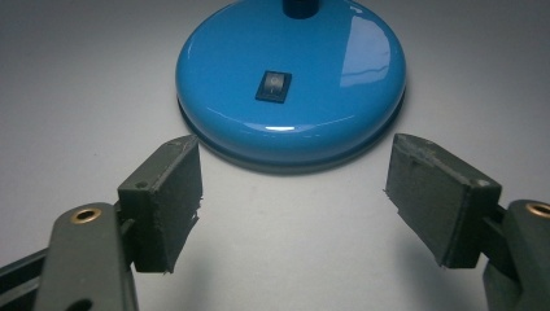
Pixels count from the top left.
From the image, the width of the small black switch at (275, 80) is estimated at 1.5 cm.
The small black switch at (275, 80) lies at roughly 15.0 cm from the camera.
